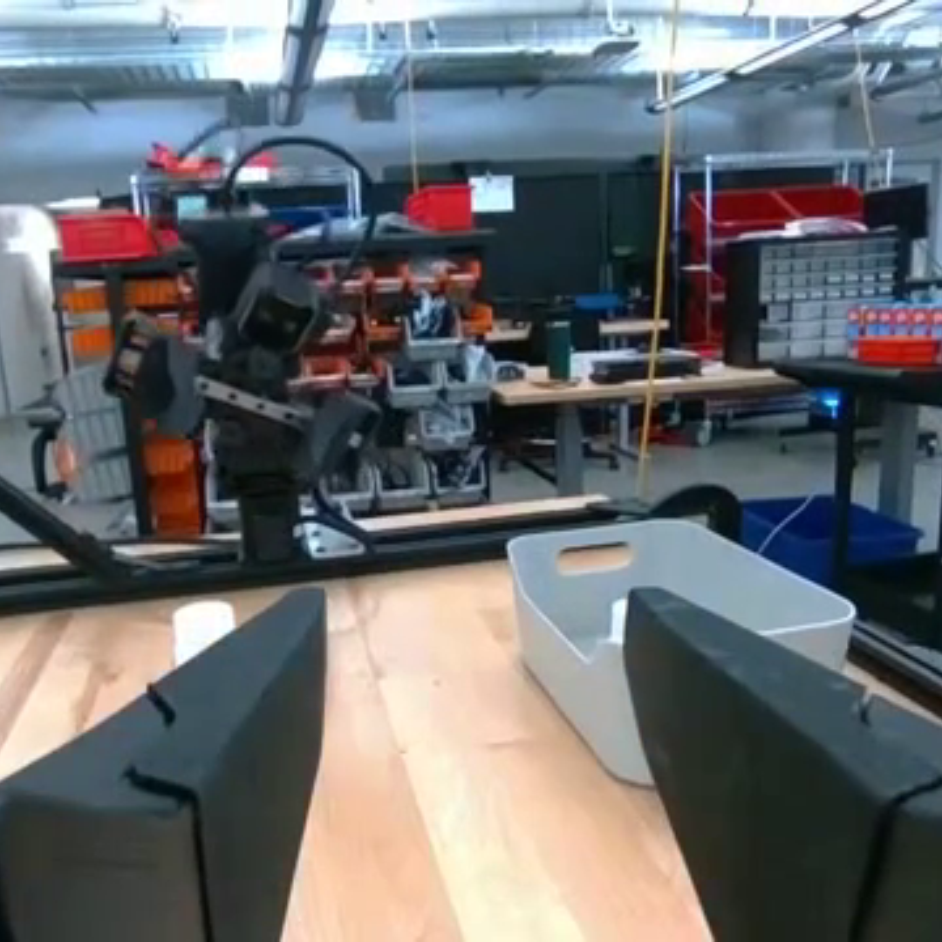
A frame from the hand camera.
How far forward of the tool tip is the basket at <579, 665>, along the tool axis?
0.308 m
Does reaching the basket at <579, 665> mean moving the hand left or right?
Right
